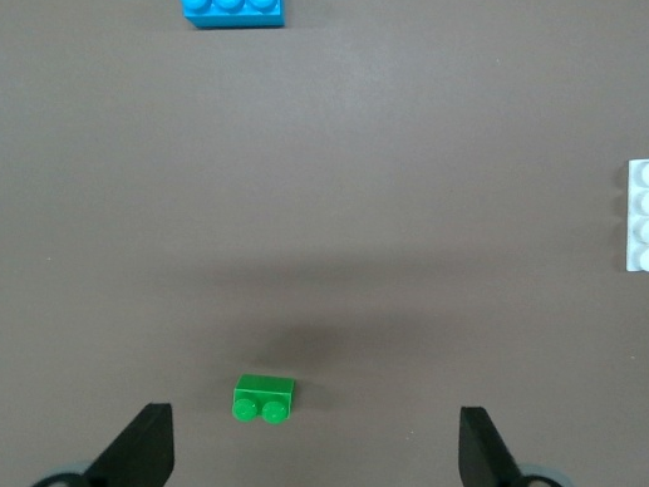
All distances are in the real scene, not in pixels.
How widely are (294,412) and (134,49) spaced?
438 millimetres

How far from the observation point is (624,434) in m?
0.576

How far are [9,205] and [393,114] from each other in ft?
1.403

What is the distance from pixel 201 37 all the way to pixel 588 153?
0.432 meters

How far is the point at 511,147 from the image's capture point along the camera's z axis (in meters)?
0.516

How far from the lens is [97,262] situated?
551mm

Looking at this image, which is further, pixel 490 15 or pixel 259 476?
pixel 259 476

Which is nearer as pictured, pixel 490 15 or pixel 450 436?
pixel 490 15

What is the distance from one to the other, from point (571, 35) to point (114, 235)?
537mm

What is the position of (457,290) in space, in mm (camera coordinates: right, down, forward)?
(151, 53, 546)

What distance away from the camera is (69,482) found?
0.109m

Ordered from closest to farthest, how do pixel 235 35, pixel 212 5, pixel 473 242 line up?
pixel 212 5 → pixel 235 35 → pixel 473 242

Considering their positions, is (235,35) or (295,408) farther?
(295,408)

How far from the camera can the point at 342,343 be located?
562mm

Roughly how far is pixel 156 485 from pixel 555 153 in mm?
497

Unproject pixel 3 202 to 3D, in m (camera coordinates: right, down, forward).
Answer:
(-0.348, -0.045, 0.541)

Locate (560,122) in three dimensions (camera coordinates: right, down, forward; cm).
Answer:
(25.6, -13.1, 51.0)

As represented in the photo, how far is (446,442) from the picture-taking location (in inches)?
22.94

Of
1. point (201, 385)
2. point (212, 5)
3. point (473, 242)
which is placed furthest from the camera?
point (201, 385)

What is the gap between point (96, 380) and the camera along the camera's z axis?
57.9 centimetres

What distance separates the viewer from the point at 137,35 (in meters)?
0.506

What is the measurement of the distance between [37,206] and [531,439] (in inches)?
24.81

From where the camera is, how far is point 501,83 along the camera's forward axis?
50.4cm
